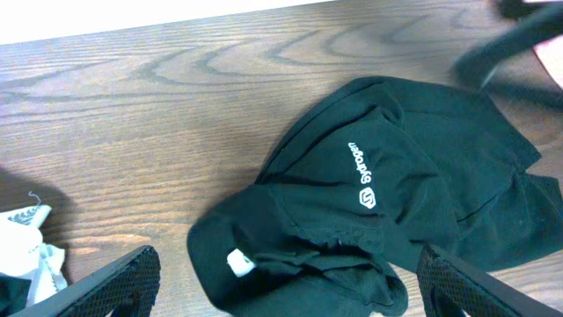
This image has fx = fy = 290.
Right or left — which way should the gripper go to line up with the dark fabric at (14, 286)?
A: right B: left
B
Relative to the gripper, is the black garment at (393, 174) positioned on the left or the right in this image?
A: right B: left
A
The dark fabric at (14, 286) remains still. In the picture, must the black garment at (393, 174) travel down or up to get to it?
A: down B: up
A
